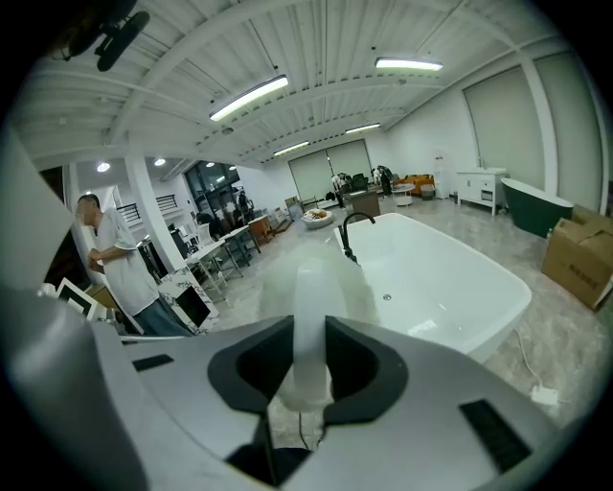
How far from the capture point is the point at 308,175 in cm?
591.9

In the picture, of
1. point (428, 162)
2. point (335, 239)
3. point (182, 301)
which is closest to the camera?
point (182, 301)

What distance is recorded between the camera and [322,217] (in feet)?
13.02

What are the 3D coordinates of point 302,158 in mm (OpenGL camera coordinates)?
(-318, 3765, -5699)

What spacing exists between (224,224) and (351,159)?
652.8cm

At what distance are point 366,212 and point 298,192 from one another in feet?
14.68

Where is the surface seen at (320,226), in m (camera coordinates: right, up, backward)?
(0.290, 0.503, -3.816)

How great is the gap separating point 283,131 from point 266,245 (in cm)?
324.0

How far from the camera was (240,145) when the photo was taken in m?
3.20

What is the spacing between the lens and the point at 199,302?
1.40 metres

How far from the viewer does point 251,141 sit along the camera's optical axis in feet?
10.59

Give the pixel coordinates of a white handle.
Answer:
(308, 316)

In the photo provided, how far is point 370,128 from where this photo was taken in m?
4.52

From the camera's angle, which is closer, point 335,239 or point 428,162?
point 335,239

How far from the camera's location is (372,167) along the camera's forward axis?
516.8 cm

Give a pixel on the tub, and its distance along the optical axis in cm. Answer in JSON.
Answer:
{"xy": [430, 279], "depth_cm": 92.4}

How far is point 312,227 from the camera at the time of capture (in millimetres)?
3891

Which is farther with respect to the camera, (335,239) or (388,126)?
(388,126)

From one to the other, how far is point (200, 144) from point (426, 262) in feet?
13.54
